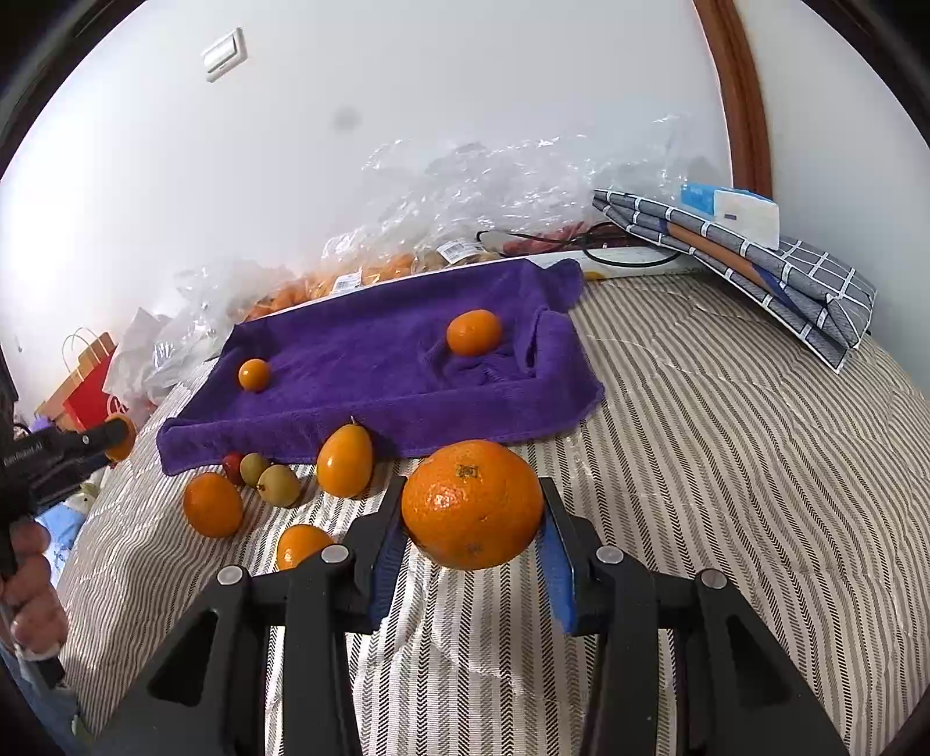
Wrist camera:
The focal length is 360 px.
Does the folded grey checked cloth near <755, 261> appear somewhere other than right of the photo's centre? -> no
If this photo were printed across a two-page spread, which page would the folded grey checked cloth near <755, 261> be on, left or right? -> right
